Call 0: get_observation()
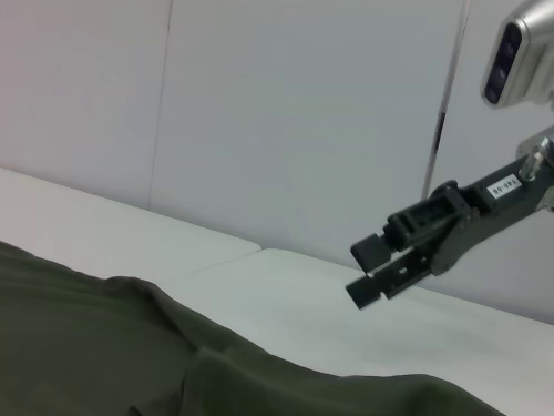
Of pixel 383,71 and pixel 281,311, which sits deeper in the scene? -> pixel 383,71
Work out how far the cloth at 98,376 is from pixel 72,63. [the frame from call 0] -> 0.659 m
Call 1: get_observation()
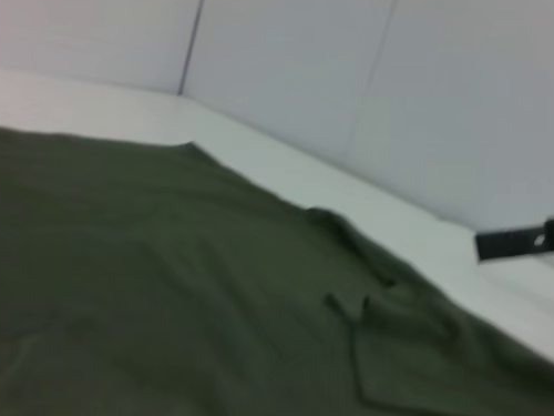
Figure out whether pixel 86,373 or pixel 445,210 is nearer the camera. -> pixel 86,373
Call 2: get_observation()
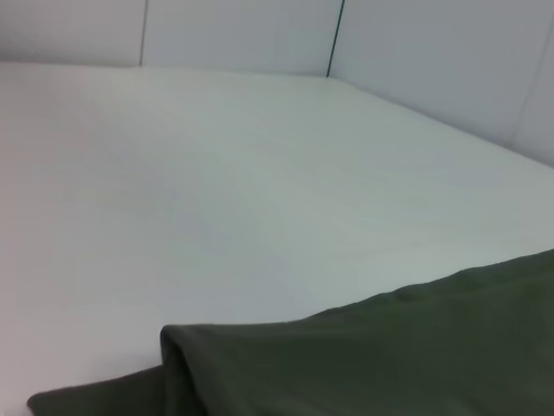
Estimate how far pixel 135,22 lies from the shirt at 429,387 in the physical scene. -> 0.754 m
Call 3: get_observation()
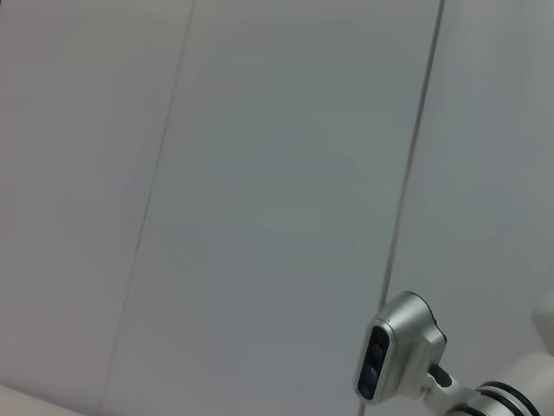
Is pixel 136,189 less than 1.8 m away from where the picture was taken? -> yes
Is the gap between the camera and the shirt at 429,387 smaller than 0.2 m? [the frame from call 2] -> no
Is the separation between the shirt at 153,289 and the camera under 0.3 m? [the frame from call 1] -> no
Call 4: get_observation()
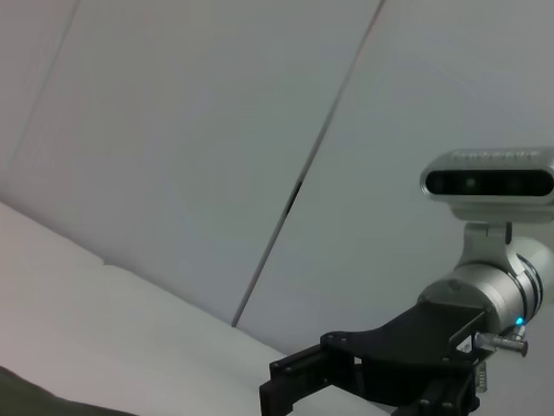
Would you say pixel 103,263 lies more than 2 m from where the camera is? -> no
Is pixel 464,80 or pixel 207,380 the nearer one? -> pixel 207,380
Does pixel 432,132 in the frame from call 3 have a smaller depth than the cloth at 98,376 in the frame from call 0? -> no
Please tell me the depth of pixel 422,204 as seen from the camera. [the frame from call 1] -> 0.991 m
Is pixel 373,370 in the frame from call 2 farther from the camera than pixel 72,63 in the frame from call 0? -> no
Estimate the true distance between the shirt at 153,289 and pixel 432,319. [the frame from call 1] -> 0.215 m
